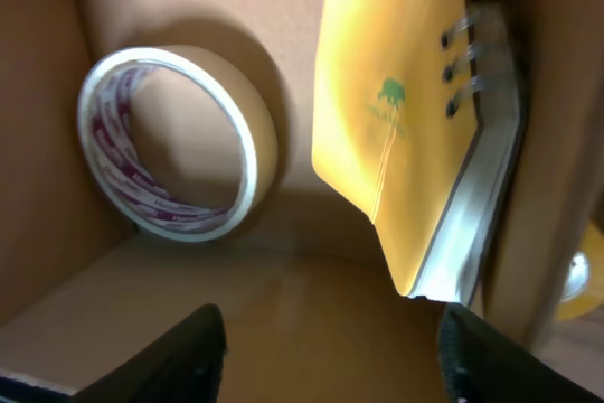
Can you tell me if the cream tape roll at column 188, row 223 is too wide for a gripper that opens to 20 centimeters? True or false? False.
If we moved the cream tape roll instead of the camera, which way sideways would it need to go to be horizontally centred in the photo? right
